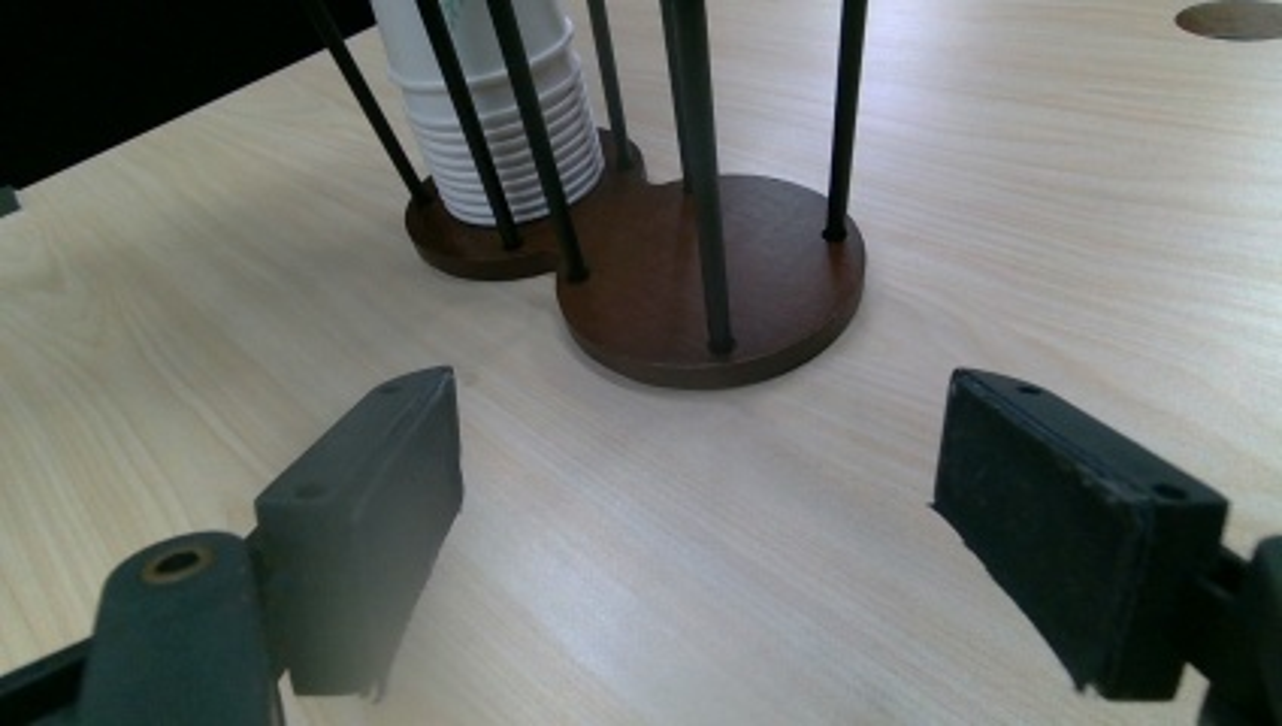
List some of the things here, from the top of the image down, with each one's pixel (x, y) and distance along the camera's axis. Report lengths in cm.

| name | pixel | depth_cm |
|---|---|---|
| white paper cup | [557, 77] | 24.2 |
| brown wooden cup holder | [706, 276] | 17.7 |

